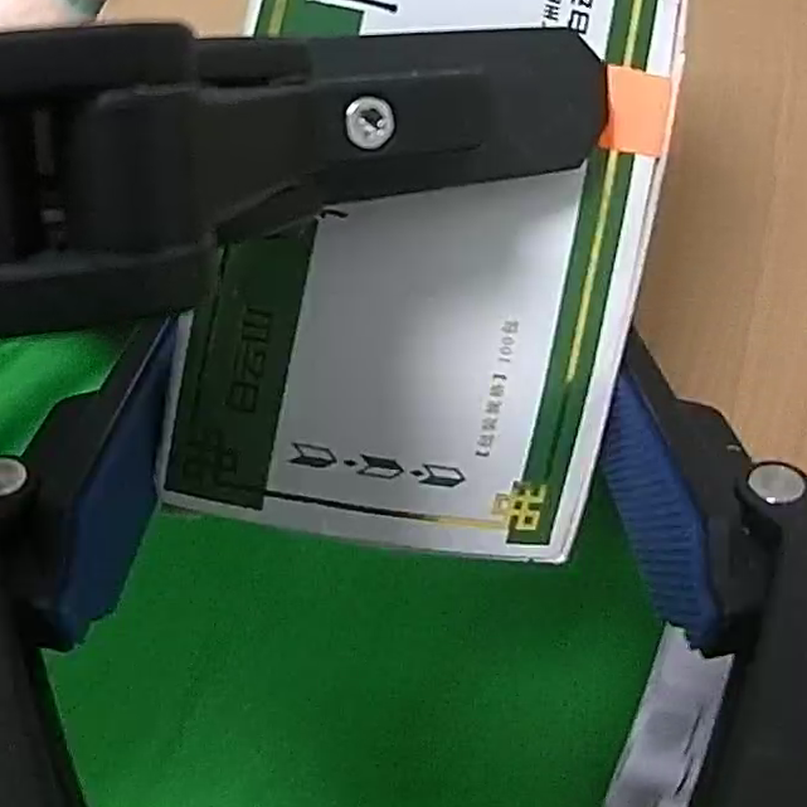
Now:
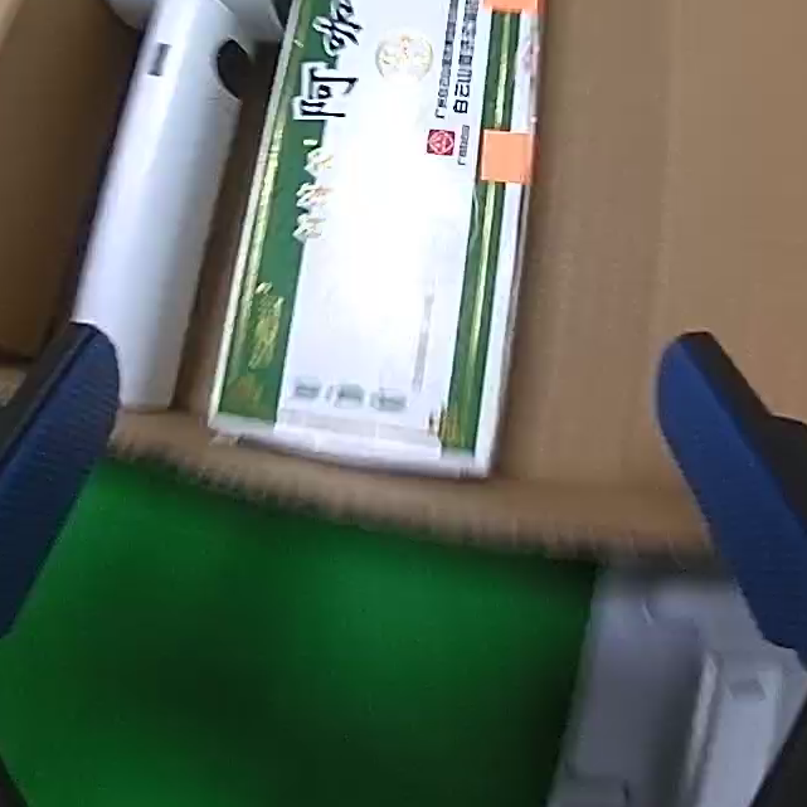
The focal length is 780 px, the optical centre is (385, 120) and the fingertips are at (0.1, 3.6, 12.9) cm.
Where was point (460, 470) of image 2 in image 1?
[530, 557]
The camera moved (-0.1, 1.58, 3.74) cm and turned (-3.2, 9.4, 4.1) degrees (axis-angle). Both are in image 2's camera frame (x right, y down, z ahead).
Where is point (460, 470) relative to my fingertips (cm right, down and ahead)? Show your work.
Match in image 1: (530, 557)
Lens distortion: too large to triangulate
Estimated depth ≈ 14.3 cm
Right of the camera ≈ 1.5 cm
Down from the camera ≈ 6.9 cm
From the fingertips = (right, down, depth) - fingertips = (1.5, 6.9, 14.3) - (0.1, 3.6, 12.9) = (1.4, 3.3, 1.4) cm
Between the fingers? no
